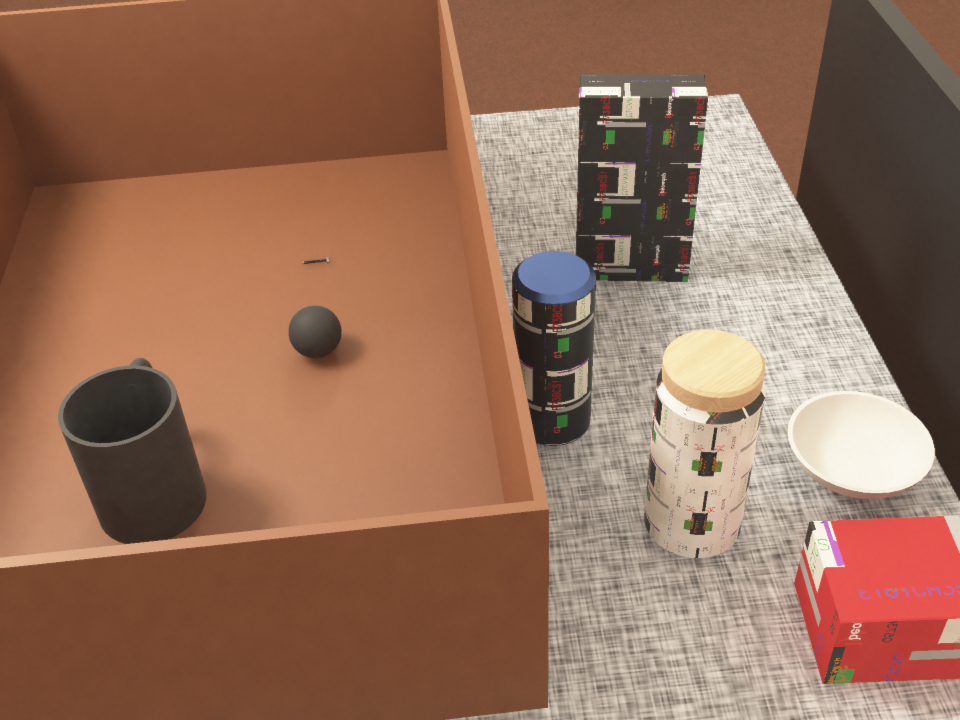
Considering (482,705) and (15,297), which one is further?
(15,297)

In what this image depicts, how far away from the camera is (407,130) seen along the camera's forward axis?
41.01 inches

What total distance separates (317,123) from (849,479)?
57.4 centimetres

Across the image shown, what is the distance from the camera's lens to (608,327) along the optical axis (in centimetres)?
86.3

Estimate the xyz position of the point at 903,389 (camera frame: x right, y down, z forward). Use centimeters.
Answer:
(37.9, 2.6, 99.4)

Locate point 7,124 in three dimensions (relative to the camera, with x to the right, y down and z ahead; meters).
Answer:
(-0.418, -0.208, 0.984)

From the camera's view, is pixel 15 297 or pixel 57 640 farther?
pixel 15 297

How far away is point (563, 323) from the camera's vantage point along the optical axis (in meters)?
0.69

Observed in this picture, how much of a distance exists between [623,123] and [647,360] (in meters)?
0.17

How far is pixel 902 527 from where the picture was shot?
631 millimetres

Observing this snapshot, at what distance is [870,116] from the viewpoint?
3.321 ft

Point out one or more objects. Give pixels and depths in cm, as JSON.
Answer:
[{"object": "bowl", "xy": [860, 444], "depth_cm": 75.6}, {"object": "ball", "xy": [314, 331], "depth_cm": 81.7}]

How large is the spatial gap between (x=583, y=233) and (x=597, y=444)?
0.623 feet

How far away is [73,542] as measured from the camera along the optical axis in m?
0.72

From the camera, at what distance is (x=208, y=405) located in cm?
81.0

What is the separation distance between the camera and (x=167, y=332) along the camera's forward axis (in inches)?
34.40

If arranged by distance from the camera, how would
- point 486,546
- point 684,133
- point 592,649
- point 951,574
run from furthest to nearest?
point 684,133
point 592,649
point 951,574
point 486,546

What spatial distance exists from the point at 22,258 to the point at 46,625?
51.5 centimetres
